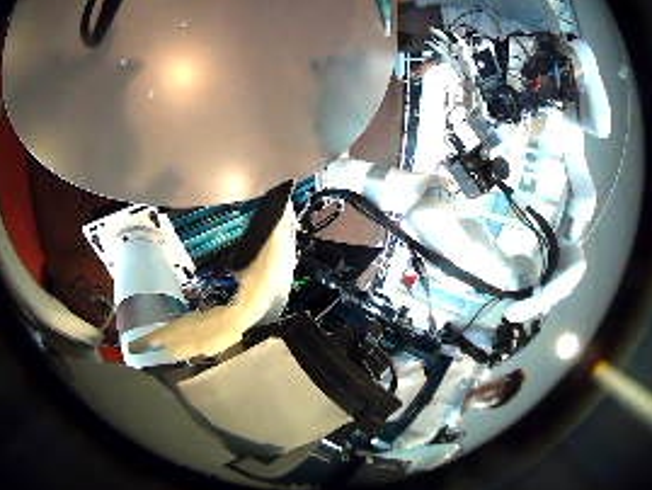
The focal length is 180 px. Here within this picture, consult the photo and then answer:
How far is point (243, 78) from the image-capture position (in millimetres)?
129

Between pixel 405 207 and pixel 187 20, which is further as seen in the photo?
pixel 405 207

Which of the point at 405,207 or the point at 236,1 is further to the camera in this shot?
the point at 405,207

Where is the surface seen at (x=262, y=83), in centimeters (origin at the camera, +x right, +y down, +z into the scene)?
(-7.6, -18.0, 14.8)

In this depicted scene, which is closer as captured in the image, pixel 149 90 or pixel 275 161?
pixel 149 90

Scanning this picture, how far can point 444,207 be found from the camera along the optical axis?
0.981 ft

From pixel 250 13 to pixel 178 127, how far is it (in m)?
0.158

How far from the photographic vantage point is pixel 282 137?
0.711ft

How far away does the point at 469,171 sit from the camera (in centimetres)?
17.5

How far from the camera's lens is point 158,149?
118 mm

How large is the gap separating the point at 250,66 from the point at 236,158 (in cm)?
11.4

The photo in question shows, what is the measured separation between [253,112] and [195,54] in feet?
0.315

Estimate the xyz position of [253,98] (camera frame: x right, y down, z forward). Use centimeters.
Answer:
(-8.6, -16.0, 15.2)

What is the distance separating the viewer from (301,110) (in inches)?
8.34

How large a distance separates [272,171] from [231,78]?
0.137 meters

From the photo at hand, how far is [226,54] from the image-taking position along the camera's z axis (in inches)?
3.85

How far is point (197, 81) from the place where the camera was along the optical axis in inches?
3.93

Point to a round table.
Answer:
[187, 69]
